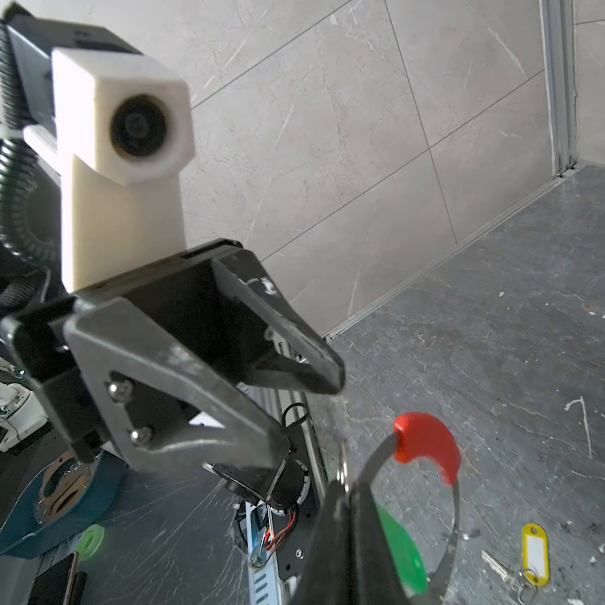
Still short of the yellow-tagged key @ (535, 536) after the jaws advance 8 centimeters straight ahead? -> Yes.
